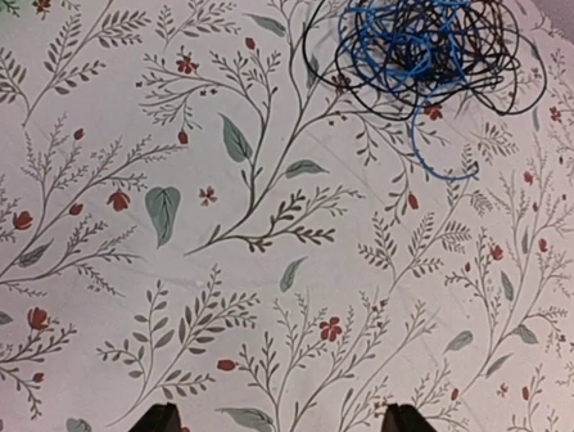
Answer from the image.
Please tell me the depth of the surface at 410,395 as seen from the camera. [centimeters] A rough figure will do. 25
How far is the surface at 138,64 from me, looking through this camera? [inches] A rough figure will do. 10
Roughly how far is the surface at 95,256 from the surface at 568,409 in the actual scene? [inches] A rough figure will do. 14
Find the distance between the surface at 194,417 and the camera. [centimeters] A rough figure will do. 21
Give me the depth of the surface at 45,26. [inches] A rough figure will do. 9
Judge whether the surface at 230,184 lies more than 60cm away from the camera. No
